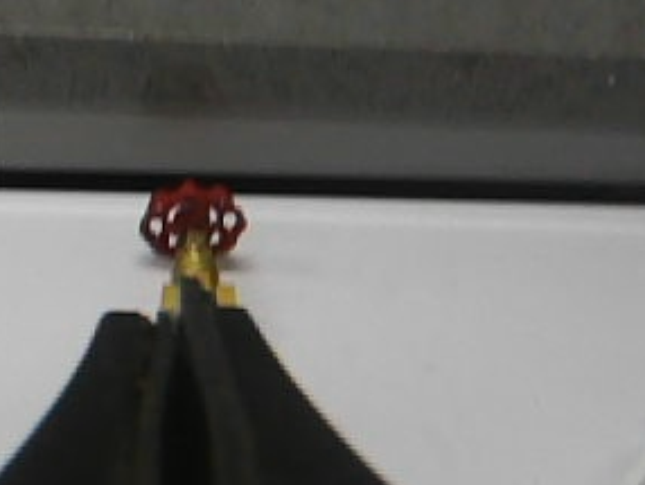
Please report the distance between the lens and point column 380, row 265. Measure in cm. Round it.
About 58 cm.
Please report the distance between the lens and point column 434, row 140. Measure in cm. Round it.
About 61 cm.
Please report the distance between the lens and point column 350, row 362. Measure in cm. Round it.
About 52 cm.
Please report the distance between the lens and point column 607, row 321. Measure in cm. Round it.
About 56 cm.
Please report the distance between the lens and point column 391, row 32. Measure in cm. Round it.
About 58 cm.
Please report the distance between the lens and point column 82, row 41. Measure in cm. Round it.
About 54 cm.
